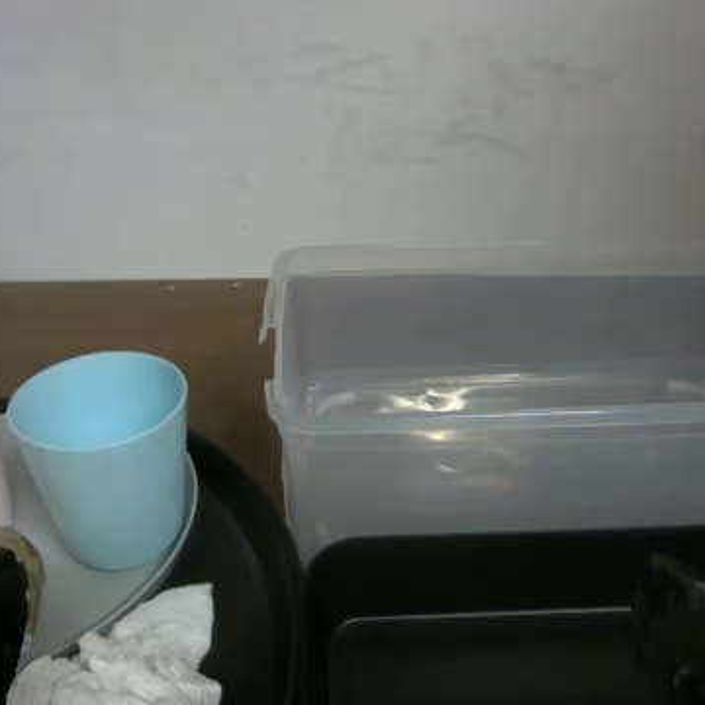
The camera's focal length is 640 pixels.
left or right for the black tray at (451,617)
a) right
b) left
a
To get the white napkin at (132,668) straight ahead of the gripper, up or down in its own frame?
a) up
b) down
b
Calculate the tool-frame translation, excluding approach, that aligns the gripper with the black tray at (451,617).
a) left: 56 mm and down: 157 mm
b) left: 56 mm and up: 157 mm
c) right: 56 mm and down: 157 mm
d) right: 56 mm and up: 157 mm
c
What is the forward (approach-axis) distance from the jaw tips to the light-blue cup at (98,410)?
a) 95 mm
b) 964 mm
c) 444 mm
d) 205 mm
d
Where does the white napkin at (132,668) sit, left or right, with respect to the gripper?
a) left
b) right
a
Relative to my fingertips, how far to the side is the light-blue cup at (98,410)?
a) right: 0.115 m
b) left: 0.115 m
b
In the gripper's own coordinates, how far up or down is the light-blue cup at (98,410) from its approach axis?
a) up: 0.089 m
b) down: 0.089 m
b
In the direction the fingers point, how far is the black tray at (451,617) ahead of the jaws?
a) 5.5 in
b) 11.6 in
a
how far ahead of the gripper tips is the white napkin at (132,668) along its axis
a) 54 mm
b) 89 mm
b
